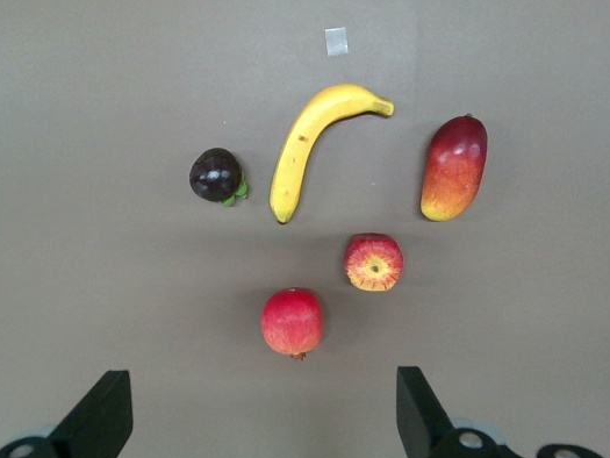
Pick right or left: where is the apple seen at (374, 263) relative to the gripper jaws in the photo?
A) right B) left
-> A)
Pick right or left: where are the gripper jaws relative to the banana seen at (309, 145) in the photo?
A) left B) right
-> A)
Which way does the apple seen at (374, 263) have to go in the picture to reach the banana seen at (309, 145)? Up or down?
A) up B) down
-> A)
